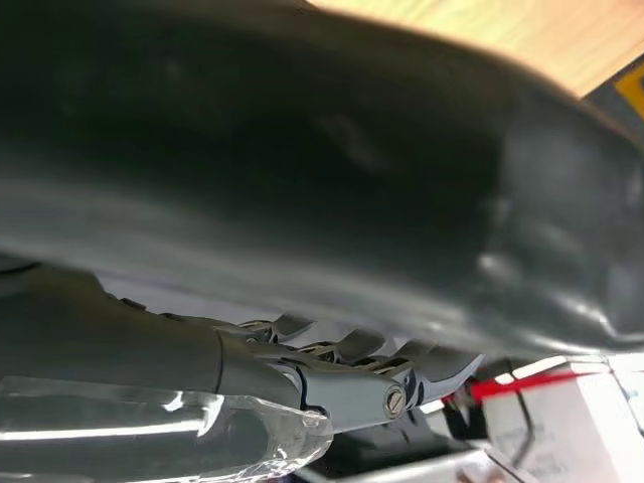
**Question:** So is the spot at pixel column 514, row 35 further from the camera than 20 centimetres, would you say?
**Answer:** yep

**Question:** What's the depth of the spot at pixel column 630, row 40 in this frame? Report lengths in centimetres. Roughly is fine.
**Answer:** 39 centimetres

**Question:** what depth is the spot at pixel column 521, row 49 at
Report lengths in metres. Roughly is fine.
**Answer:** 0.38 metres

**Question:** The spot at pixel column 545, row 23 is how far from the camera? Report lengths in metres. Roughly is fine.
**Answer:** 0.36 metres

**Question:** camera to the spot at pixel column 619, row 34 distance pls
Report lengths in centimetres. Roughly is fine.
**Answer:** 38 centimetres

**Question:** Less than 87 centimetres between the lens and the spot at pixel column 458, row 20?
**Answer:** yep

